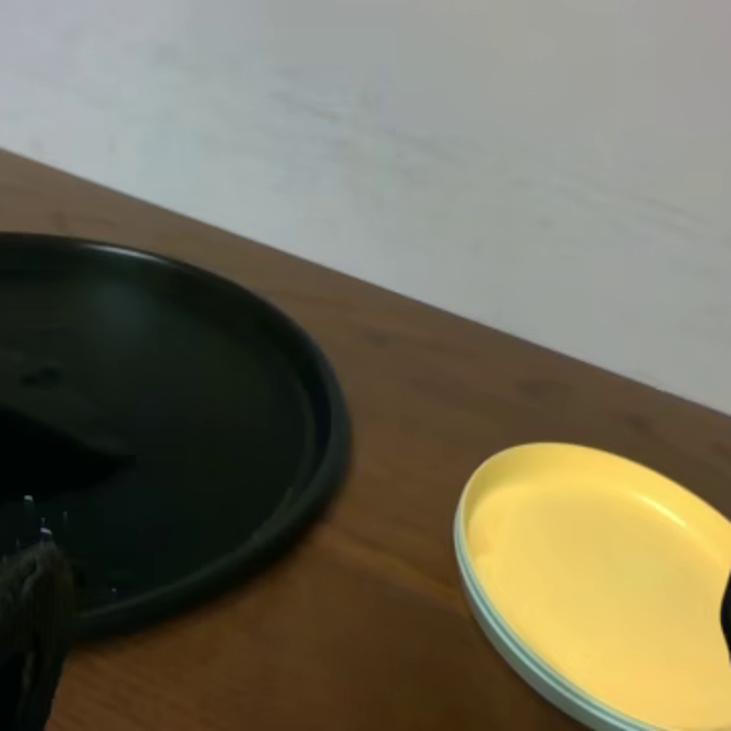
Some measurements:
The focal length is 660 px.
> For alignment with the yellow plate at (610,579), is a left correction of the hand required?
No.
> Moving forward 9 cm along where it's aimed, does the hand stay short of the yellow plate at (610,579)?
Yes.
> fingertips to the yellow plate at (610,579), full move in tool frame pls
Right by 12.0 cm, down by 18.8 cm, forward by 20.9 cm.
